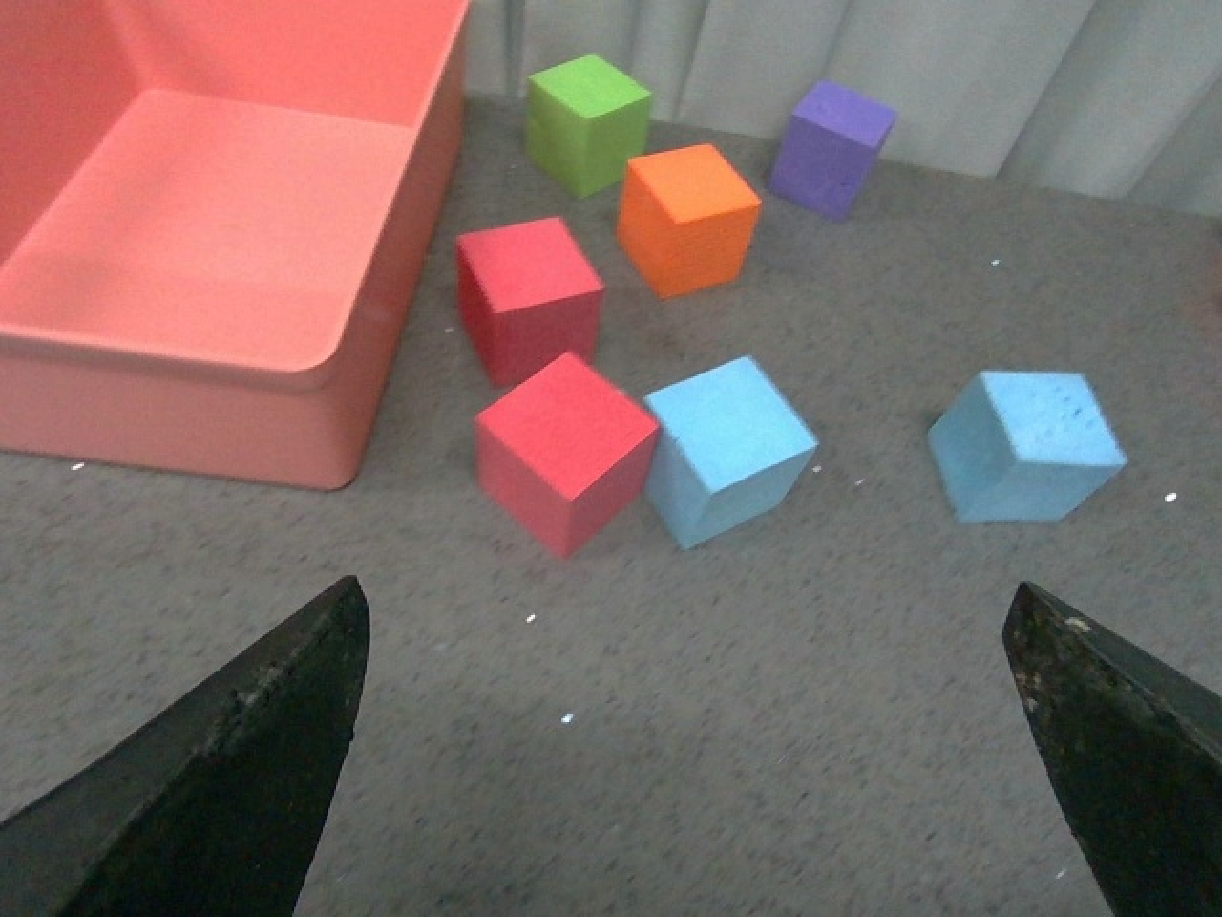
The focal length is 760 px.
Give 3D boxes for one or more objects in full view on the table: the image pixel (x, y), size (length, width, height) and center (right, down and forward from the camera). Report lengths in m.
1. red cube: [566, 449]; [0.064, 0.062, 0.060]; [-0.022, 0.004, 0.363] m
2. light blue cube: [730, 447]; [0.067, 0.062, 0.059]; [0.051, 0.003, 0.377] m

